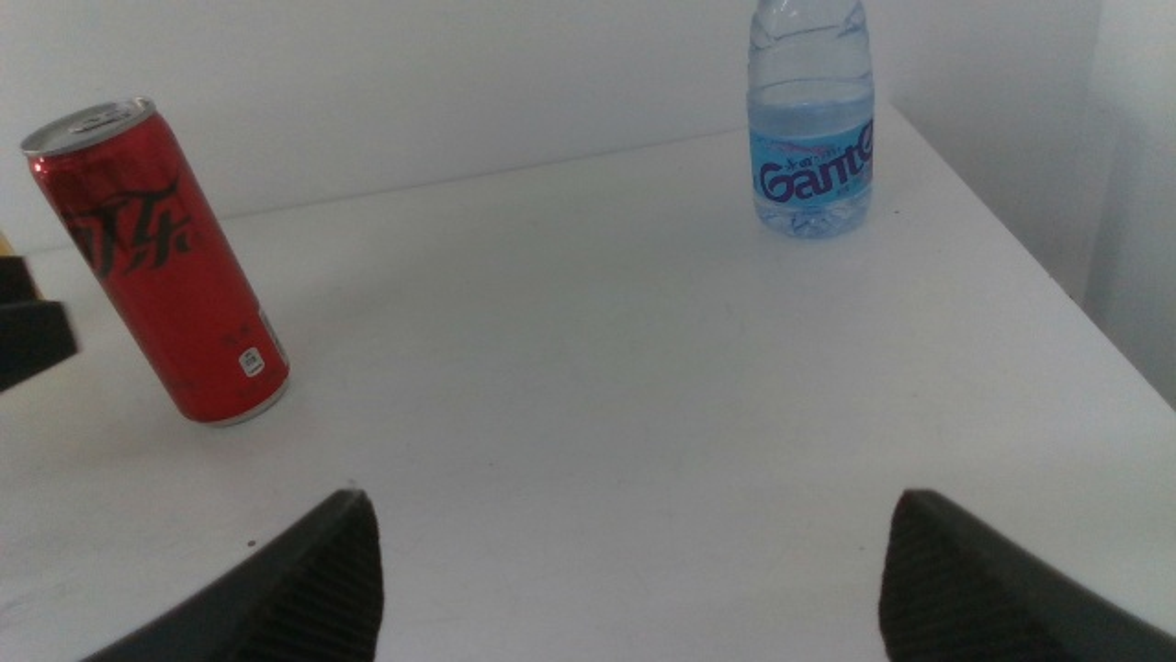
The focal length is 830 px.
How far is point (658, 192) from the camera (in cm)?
55.1
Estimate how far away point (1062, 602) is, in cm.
8.5
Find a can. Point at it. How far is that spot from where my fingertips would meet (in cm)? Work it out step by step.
Where the fingertips would meet: at (634, 550), depth: about 11.9 cm
Can: at (164, 267), depth: about 36.6 cm
Forward = object depth - fingertip depth = 36.6 - 11.9 = 24.7 cm
Right of the fingertips: about -19.2 cm
Down from the fingertips: about -5.8 cm
Distance = sqrt(forward^2 + right^2 + down^2) = sqrt(24.7^2 + (-19.2)^2 + (-5.8)^2) = 31.8 cm
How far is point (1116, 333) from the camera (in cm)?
59.5
